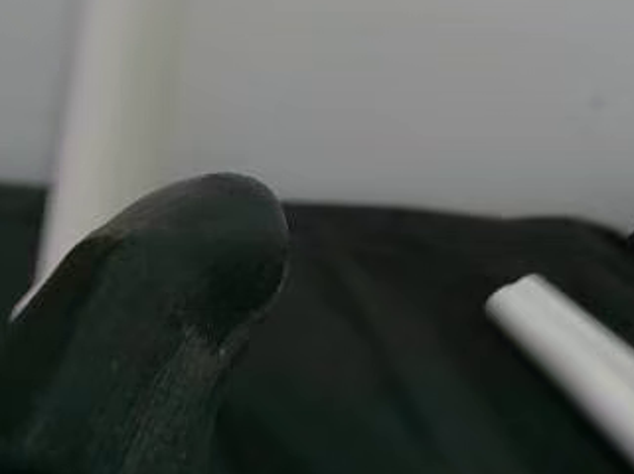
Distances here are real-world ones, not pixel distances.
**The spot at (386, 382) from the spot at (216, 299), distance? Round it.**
41 cm

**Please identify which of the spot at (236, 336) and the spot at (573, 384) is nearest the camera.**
The spot at (236, 336)

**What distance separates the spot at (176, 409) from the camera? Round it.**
8 cm

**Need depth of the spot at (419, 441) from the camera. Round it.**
44 cm

